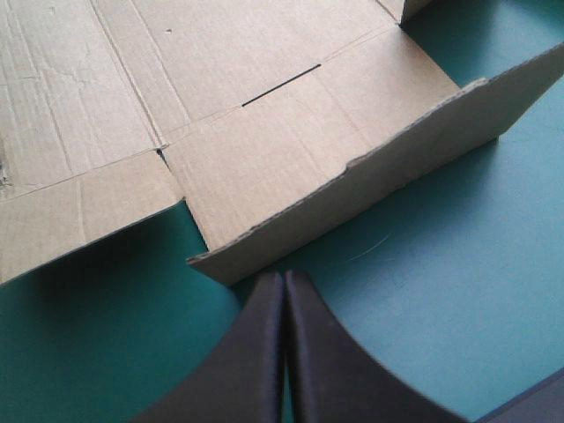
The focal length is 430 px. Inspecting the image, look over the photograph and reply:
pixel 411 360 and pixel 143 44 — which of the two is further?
pixel 143 44

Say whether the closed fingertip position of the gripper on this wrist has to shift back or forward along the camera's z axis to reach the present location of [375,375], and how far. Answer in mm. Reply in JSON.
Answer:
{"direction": "back", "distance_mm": 50}

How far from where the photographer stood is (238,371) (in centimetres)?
7.2

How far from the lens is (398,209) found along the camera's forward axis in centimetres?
23.9

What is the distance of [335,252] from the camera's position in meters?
0.234

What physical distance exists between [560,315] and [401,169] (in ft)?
0.340

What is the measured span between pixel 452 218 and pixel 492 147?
0.162ft

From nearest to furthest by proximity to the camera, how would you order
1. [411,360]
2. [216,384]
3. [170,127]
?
[216,384]
[411,360]
[170,127]

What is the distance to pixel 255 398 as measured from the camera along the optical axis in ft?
0.208

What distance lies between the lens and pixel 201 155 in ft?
0.895

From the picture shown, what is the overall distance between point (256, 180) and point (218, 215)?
3.1 cm

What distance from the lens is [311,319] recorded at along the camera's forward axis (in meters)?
0.090

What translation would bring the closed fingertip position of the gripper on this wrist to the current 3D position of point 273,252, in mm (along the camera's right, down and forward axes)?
(-4, -1, 94)

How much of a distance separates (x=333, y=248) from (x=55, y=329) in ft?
0.513

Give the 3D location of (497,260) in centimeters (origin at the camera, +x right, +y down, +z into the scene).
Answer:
(11.0, 3.5, 22.1)

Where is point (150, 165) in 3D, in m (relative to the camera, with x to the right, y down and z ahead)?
(-0.078, -0.015, 0.267)

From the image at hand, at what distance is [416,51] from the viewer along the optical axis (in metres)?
0.281

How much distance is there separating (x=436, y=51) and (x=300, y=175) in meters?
0.120

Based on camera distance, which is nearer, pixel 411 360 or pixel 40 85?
pixel 411 360

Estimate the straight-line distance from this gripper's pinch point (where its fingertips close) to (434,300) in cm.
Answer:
12.5

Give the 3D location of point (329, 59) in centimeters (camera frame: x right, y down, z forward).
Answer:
(3.3, -8.7, 28.9)

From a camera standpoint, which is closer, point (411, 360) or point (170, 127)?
point (411, 360)

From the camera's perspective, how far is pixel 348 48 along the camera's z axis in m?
0.290

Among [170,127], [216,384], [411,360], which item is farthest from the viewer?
[170,127]

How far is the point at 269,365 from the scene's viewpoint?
74 millimetres

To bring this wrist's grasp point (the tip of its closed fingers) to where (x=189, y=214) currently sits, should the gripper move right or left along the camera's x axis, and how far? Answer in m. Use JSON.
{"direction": "left", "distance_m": 0.054}

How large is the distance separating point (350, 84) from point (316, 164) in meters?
0.061
